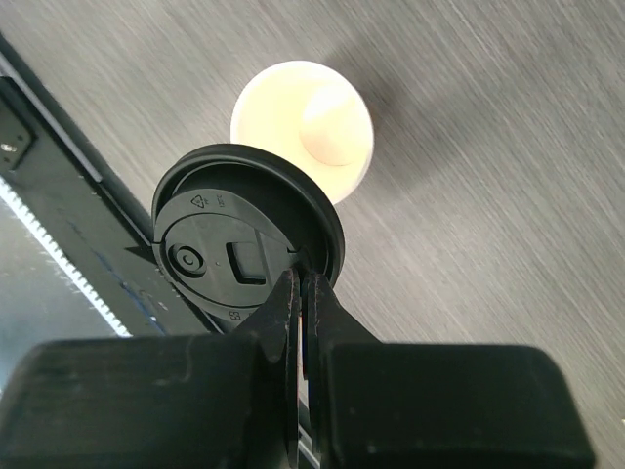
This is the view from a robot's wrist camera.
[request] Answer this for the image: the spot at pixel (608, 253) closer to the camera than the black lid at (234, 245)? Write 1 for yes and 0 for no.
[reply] 0
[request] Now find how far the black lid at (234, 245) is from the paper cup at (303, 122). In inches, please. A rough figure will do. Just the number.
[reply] 7
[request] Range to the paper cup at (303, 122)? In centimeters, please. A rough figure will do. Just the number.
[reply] 31
